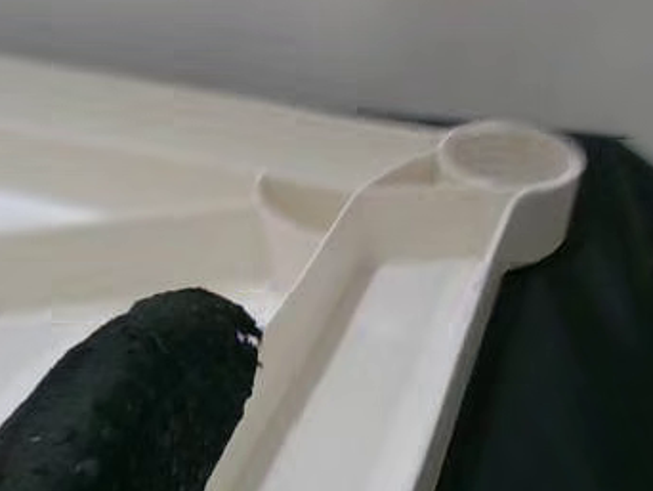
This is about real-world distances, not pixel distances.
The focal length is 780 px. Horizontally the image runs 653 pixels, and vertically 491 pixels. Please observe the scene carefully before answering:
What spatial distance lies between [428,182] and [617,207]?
94 millimetres

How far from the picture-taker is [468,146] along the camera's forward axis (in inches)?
11.02

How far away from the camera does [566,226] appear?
273 mm

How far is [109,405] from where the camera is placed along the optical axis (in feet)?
0.235

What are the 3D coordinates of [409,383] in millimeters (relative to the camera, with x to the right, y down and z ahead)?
(23, 37, 209)

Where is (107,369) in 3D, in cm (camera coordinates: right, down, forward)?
(-2.0, 1.2, 7.6)

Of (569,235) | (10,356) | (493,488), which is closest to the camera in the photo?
(493,488)

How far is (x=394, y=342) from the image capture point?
0.224 m

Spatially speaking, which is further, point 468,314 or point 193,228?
point 193,228

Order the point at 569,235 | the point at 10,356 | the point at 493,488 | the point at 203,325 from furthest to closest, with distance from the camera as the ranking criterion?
the point at 569,235 → the point at 10,356 → the point at 493,488 → the point at 203,325

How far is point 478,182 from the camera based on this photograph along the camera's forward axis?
254mm

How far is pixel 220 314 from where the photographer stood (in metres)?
0.095

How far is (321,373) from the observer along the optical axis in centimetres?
21.6

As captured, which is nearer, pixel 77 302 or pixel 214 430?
pixel 214 430

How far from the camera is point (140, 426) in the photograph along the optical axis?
7.3 cm

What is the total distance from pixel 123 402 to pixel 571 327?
0.201m

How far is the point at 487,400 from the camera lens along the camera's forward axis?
22.7cm

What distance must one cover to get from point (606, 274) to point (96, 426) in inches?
9.23

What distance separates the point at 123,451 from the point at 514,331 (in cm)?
19.8

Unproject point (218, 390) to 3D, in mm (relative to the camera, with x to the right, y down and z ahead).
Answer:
(-12, 17, 93)

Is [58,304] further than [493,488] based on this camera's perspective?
Yes

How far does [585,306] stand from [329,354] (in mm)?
93

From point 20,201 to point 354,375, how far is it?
16.4cm
